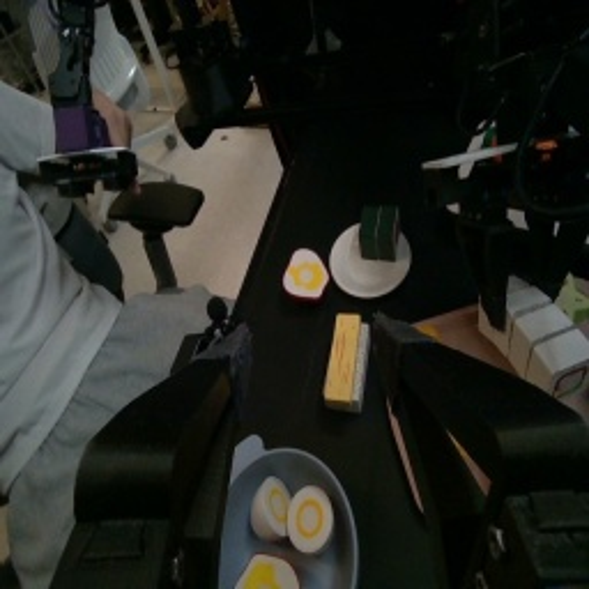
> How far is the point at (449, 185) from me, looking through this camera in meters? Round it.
0.30 metres.
